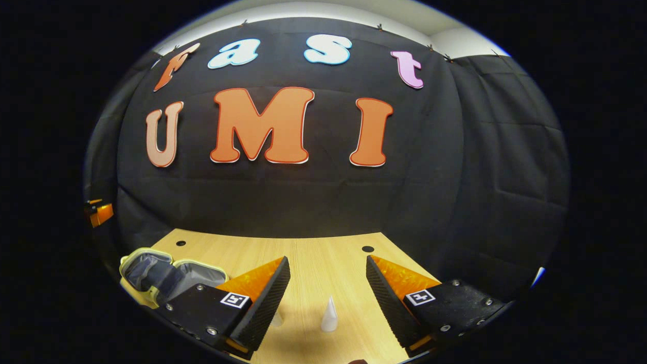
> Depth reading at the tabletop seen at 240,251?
~54.8cm
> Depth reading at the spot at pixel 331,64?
~47.8cm
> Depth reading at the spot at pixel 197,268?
~33.0cm
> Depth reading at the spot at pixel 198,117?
~44.9cm
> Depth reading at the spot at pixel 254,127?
~51.0cm
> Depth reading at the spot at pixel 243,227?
~63.3cm
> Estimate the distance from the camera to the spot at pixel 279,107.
~50.2cm
